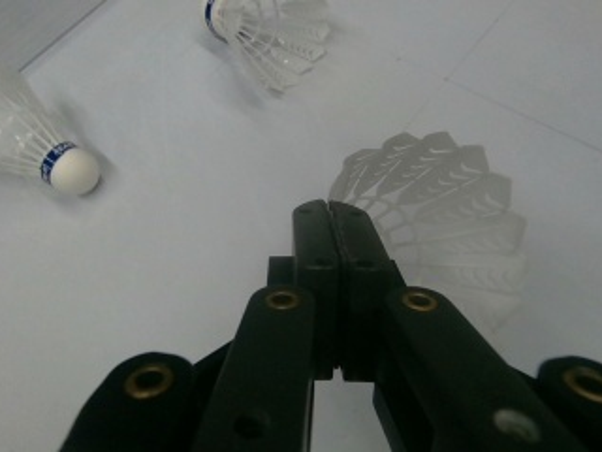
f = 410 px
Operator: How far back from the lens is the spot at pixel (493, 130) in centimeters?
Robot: 20.8
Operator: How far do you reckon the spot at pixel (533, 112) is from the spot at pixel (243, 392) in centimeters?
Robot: 21.6
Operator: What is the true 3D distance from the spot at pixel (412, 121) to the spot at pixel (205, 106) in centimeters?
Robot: 12.0
